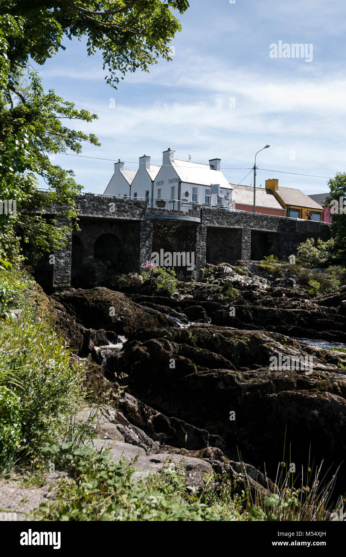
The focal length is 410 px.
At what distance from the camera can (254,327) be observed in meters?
16.5

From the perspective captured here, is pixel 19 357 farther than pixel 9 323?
No

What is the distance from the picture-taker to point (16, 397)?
3.65m

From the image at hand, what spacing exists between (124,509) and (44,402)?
1.56m

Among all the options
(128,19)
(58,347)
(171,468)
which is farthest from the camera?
(128,19)

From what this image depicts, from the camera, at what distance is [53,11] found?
39.9ft

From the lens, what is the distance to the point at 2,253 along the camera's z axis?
30.3 ft

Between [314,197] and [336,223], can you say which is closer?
[336,223]

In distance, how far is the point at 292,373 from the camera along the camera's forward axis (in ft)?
27.1

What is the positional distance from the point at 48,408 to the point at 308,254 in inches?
1182

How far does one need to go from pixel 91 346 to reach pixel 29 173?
204 inches

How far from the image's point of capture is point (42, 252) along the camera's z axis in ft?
71.3

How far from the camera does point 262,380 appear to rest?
26.5ft

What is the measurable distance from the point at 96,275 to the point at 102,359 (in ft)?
47.4

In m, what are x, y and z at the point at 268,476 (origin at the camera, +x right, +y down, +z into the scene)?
(1.51, 3.14, 6.46)

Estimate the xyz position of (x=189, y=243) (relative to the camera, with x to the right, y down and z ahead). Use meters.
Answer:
(1.19, -2.54, 29.52)

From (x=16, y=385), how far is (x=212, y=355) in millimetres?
6127

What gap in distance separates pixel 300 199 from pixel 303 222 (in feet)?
65.8

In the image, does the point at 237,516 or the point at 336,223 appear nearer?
the point at 237,516

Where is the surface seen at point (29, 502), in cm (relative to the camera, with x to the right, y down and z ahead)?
(-111, 175, 317)

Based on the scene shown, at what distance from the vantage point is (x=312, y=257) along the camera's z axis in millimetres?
31391

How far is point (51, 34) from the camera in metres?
12.2

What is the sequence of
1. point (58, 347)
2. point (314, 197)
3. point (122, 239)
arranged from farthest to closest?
point (314, 197) > point (122, 239) > point (58, 347)
